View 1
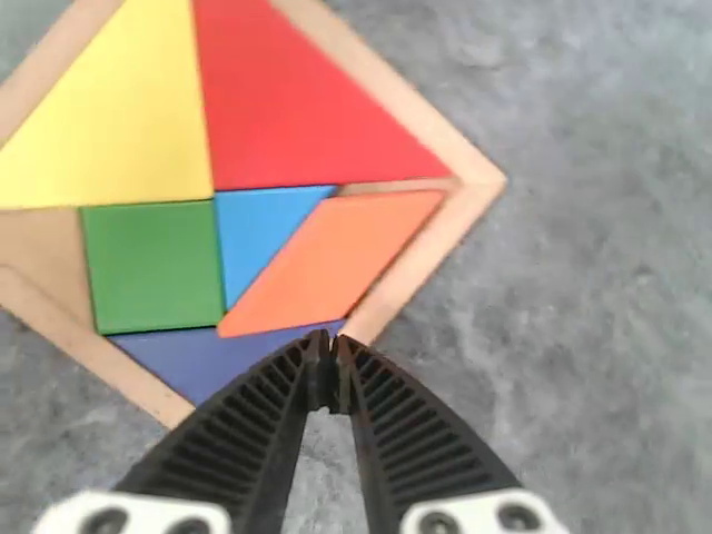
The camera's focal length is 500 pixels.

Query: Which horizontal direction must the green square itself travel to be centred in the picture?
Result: Right
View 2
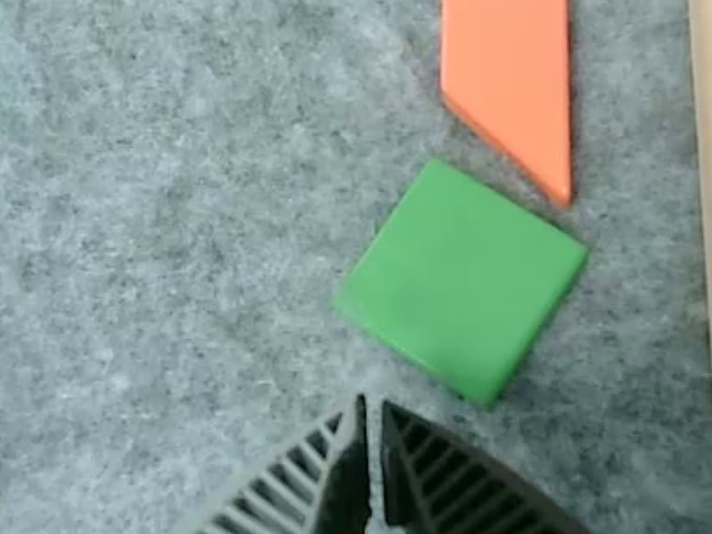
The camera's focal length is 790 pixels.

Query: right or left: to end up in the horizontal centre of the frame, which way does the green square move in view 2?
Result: Left
